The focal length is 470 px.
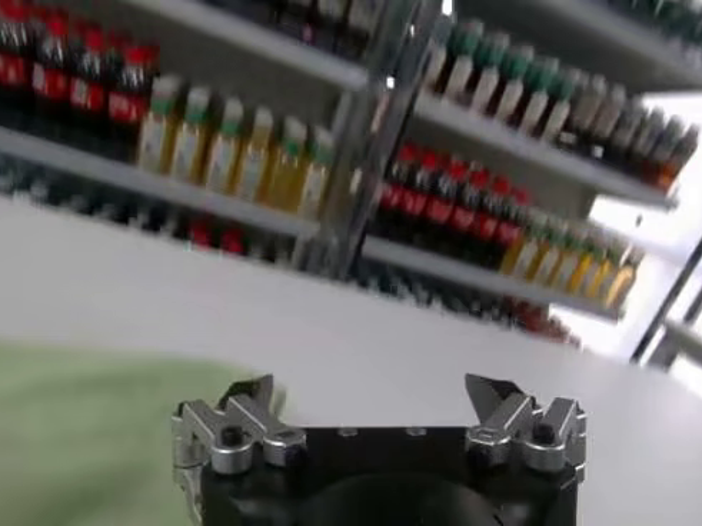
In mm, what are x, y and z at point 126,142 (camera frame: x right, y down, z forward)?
(-480, -257, 999)

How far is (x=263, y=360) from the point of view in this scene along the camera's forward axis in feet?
1.292

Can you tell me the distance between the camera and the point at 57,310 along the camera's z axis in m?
0.352

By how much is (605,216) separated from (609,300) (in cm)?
50.9

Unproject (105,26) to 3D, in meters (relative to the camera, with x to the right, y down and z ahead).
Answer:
(-0.616, -0.591, 1.170)

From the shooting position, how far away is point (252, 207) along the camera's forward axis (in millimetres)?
1067

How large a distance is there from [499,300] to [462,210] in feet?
1.545

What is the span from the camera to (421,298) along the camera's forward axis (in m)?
1.324

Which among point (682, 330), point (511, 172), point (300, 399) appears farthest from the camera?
point (511, 172)

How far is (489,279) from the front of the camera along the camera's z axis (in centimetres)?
127.5

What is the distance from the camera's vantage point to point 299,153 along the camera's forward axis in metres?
1.087

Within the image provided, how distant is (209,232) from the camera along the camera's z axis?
3.777ft

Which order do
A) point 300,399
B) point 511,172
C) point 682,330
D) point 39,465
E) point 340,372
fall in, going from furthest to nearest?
point 511,172
point 682,330
point 340,372
point 300,399
point 39,465

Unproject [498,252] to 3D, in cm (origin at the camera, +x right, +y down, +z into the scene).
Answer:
(40.1, -2.9, 129.2)

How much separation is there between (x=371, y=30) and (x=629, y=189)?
835 mm

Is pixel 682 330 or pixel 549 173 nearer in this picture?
pixel 682 330

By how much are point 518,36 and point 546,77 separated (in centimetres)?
31.8

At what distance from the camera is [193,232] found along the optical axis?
44.00 inches

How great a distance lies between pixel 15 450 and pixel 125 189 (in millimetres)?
1110

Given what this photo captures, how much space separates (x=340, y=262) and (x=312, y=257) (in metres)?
0.103

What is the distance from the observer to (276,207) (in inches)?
43.68

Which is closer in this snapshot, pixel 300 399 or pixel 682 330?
pixel 300 399

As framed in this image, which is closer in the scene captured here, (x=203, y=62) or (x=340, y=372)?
(x=340, y=372)
